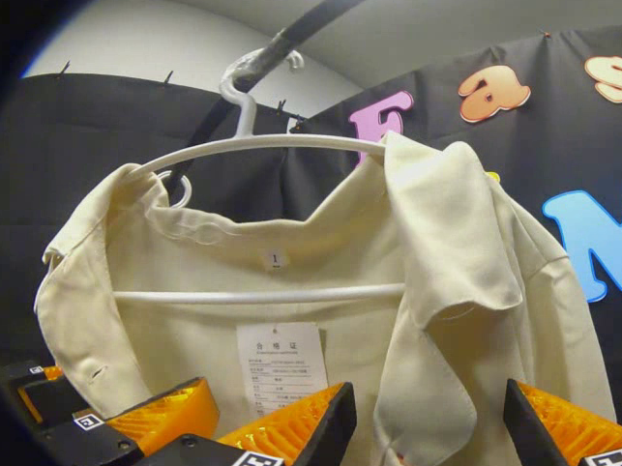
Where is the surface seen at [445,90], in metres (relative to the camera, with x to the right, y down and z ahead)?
(0.393, -0.551, 0.862)

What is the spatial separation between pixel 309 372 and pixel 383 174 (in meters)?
0.131

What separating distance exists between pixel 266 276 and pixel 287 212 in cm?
99.9

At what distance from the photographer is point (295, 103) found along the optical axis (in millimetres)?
2241

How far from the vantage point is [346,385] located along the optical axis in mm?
137

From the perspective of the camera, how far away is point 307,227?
17.5 cm

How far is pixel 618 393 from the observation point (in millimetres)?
305

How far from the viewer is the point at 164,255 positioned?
0.189 metres

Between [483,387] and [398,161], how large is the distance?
0.438 ft

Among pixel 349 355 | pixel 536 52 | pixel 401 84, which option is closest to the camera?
pixel 349 355

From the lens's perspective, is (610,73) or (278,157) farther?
(278,157)

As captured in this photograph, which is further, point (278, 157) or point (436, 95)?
point (278, 157)

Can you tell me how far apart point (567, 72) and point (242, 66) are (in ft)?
3.022

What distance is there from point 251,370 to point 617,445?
0.182 meters

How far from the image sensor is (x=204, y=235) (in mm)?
184

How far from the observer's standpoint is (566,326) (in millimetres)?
115

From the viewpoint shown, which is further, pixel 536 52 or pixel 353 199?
pixel 536 52

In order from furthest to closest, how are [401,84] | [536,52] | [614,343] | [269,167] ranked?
[269,167]
[401,84]
[536,52]
[614,343]

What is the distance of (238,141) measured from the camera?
181mm

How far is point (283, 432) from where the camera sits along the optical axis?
0.095 m

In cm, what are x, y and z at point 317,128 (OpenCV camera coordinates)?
(-0.1, -49.7, 125.8)

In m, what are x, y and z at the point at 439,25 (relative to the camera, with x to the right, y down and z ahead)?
(0.728, -1.793, 1.696)

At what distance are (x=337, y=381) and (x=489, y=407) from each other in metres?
0.083
